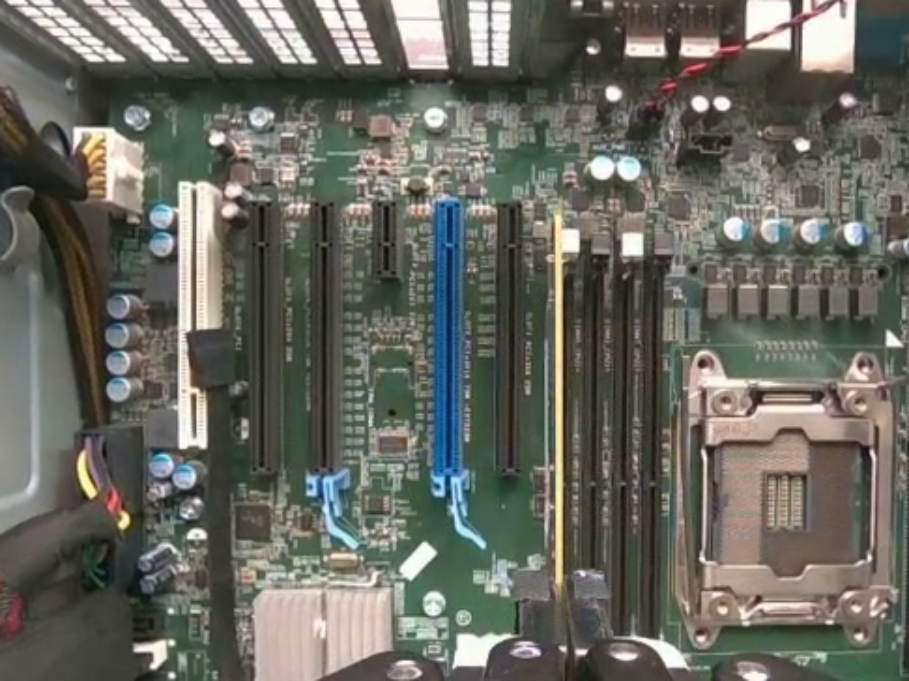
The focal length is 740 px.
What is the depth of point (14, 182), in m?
0.202
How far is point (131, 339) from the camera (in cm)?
24.5
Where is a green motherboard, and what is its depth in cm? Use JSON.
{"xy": [389, 156], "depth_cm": 25.1}
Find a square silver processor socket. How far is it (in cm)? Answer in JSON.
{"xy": [784, 500], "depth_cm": 25.4}
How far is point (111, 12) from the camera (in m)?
0.200
